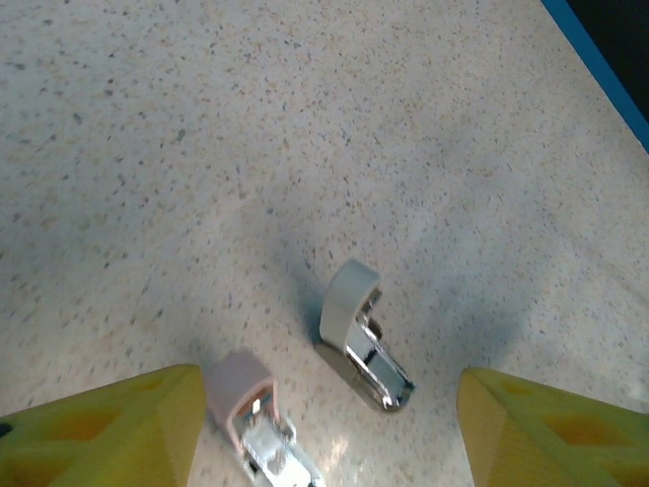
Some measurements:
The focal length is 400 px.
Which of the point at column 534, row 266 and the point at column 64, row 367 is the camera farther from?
the point at column 534, row 266
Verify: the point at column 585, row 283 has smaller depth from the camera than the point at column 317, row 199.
no
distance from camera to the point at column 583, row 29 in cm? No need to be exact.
45 cm
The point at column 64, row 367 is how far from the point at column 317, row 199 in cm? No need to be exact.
15 cm
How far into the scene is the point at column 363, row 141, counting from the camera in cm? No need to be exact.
26 cm
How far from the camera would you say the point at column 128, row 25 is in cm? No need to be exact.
21 cm
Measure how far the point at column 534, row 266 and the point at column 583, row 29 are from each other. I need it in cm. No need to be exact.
32 cm
